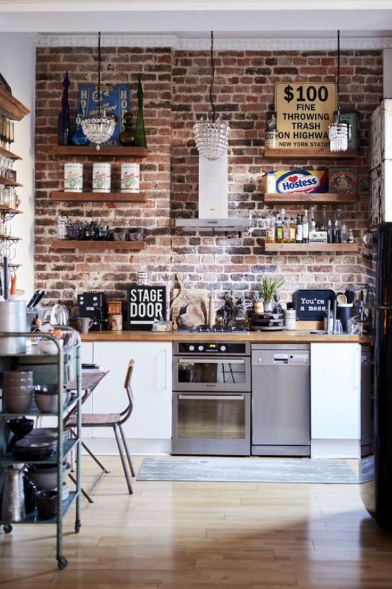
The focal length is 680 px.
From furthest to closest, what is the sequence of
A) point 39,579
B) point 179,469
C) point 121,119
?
point 121,119 > point 179,469 > point 39,579

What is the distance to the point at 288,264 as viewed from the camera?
6.26 m

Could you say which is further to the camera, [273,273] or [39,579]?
[273,273]

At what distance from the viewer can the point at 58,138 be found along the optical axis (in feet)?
20.0

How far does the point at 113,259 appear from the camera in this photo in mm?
6182

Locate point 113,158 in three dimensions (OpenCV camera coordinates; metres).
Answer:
(-0.75, -1.24, 6.16)

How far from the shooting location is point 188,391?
5547 millimetres

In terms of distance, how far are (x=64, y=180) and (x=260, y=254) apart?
6.28 feet

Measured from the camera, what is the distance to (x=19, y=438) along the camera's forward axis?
12.2 ft

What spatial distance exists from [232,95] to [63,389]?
11.8ft

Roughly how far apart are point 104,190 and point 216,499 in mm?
2856

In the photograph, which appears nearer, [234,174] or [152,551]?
[152,551]

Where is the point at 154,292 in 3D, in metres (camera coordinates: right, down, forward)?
(-0.37, -0.02, 6.08)

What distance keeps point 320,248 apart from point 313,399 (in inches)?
53.8

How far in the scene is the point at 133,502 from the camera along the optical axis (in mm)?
4396

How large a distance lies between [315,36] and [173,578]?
465 cm

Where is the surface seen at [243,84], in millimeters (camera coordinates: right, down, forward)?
(439, -1922, 6165)

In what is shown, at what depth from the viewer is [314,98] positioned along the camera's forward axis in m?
6.13

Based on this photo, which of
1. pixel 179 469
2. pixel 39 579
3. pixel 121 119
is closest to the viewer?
pixel 39 579

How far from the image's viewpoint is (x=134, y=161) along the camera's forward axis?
20.1ft

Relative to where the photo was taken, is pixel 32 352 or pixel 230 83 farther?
pixel 230 83

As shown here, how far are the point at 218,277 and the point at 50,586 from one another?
3544 millimetres

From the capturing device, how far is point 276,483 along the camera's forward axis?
483 centimetres
